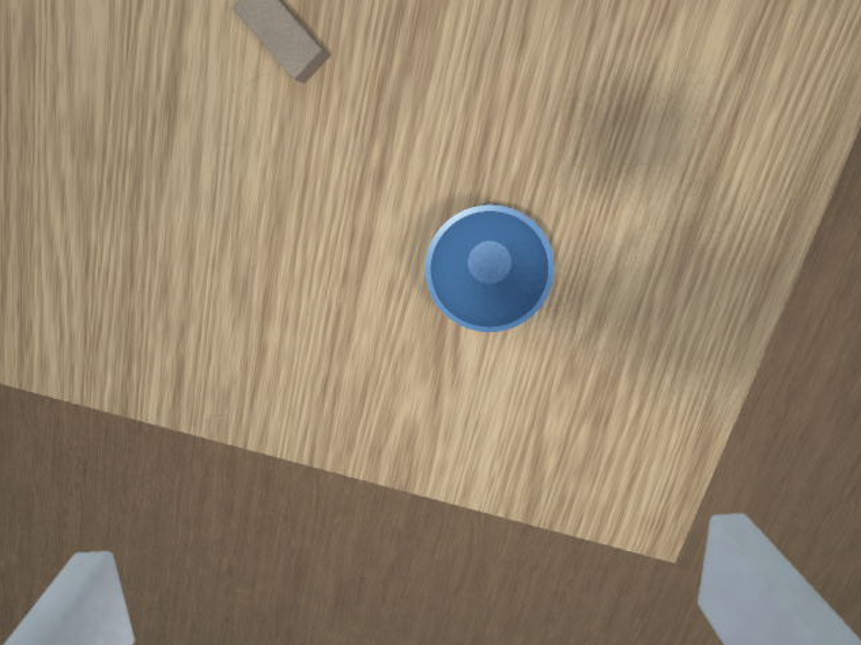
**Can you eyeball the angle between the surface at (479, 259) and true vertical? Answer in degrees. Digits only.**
90

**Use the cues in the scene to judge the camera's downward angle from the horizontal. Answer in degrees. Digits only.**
73

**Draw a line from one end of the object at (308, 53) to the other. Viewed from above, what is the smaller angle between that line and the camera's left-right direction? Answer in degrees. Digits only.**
48

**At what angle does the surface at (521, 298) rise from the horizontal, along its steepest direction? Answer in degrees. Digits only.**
55

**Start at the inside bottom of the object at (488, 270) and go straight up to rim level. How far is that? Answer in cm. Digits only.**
3

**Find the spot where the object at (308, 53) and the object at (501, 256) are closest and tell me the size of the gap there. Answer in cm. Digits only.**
14

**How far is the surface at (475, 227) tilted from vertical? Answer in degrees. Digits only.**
40

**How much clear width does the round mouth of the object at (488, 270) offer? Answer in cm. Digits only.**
8

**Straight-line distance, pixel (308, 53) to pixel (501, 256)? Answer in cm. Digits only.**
19

